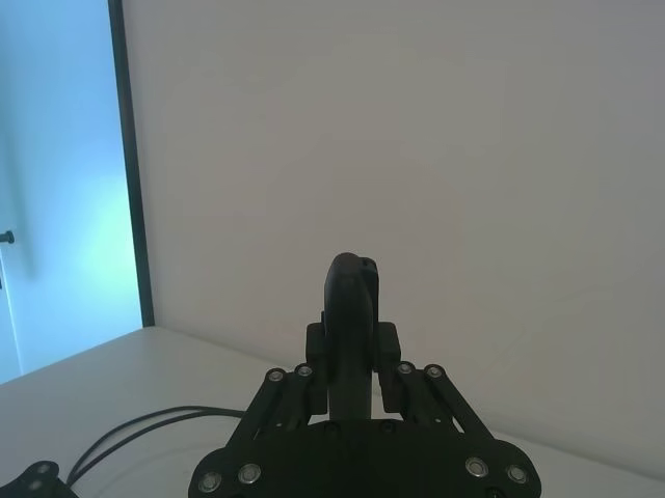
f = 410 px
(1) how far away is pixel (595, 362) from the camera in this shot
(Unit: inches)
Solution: 18.4 inches.
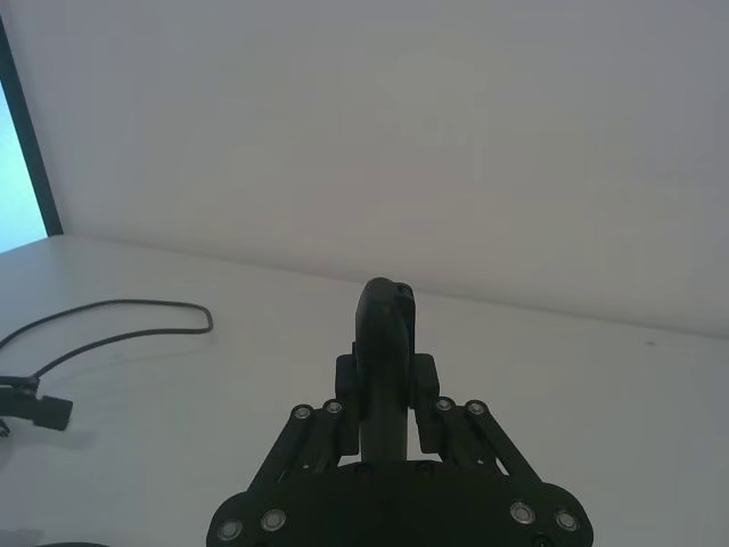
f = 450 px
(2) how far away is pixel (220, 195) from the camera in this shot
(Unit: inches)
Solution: 25.2 inches.
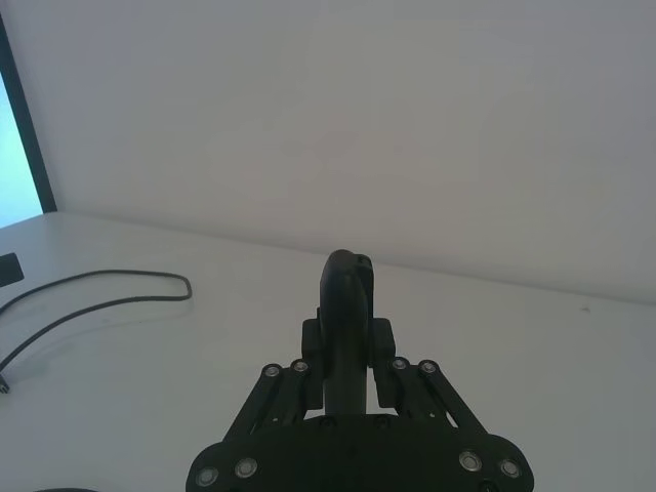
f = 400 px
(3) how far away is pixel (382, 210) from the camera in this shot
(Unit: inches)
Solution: 22.5 inches.
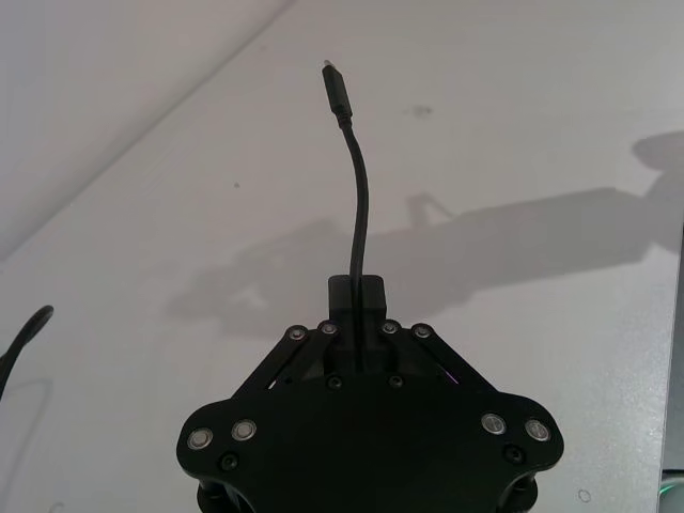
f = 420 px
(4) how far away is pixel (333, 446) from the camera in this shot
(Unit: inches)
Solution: 4.0 inches.
